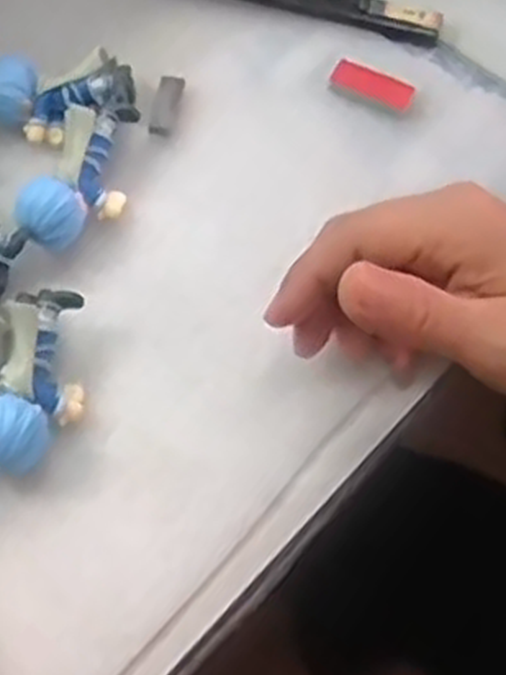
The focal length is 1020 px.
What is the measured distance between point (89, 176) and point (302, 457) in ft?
0.433

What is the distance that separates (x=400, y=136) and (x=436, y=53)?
0.047 metres

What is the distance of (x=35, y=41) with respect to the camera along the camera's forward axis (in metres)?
0.438

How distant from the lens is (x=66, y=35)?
0.435m

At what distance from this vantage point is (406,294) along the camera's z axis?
12.10 inches

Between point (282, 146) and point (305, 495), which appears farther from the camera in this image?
point (282, 146)

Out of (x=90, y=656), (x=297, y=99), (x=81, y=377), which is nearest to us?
(x=90, y=656)

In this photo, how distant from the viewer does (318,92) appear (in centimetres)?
41.6

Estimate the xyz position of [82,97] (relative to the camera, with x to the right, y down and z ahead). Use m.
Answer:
(-0.069, -0.096, 0.399)

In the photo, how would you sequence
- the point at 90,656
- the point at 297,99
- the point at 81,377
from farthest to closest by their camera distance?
the point at 297,99
the point at 81,377
the point at 90,656

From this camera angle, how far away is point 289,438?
362 mm

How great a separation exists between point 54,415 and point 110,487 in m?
0.031

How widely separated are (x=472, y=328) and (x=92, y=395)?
5.41 inches

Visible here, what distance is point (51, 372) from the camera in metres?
0.369

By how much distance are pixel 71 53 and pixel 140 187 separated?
7.8cm

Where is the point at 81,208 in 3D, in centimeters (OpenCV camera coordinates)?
(-6.6, -4.9, 38.3)

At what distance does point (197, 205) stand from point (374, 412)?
10.5 centimetres

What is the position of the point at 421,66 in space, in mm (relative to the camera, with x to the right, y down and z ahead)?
(71, -113, 418)

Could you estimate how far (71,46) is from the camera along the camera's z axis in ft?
1.419

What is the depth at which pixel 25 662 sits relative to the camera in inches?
13.21

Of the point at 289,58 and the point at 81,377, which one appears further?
the point at 289,58

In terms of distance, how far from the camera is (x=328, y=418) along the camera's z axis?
0.365 meters
